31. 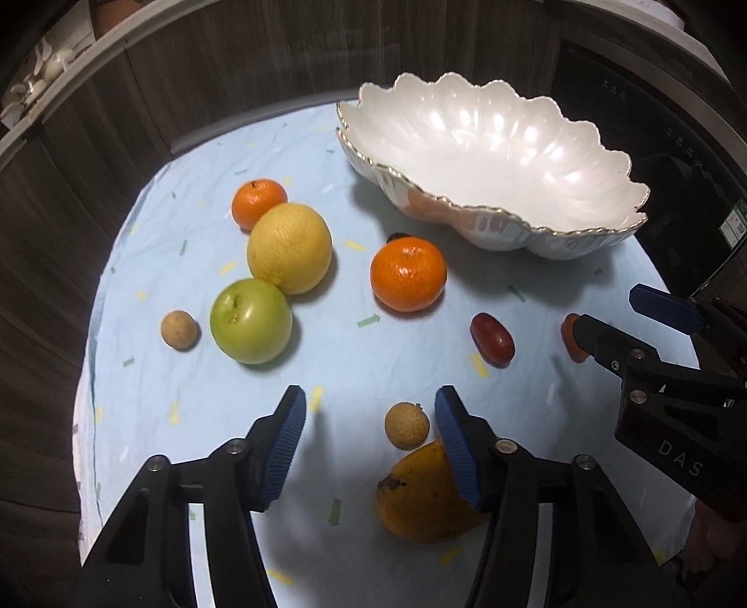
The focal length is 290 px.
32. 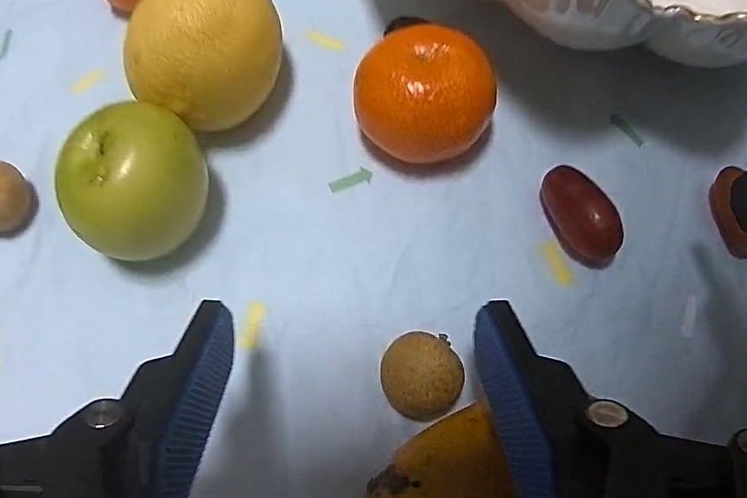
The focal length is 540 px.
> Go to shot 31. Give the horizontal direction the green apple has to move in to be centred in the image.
right
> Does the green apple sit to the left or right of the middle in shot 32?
left
